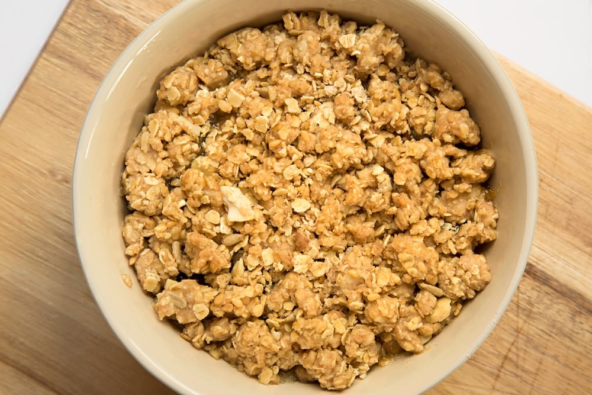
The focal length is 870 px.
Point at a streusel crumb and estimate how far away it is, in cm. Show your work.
Position in the image: (308, 201)
Opposite edges: (127, 198), (494, 206)
Apparent span = √((494 - 127)² + (206 - 198)²) = 367 px
Physical span ≈ 15.0 cm
Distance from the camera = focal length · physical span / apparent span = 870 · 15.0 / 367 = 35.6 cm
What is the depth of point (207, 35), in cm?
36.1
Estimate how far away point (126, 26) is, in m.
0.388
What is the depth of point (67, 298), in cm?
38.5
